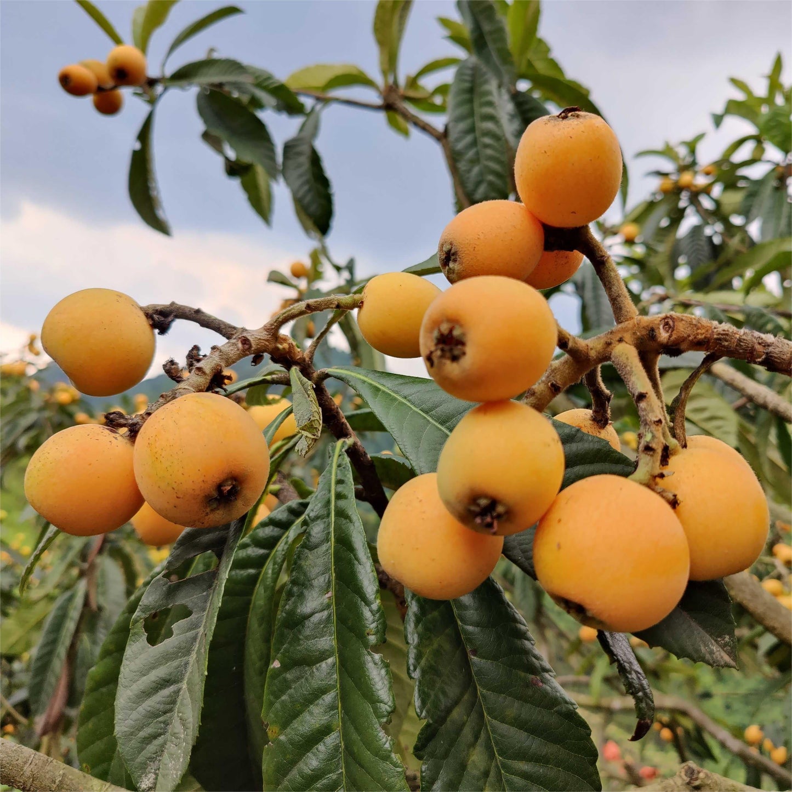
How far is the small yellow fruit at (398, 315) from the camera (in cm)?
22.7
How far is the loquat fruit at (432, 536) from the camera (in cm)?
18.3
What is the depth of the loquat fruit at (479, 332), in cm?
16.8
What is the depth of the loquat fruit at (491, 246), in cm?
20.4
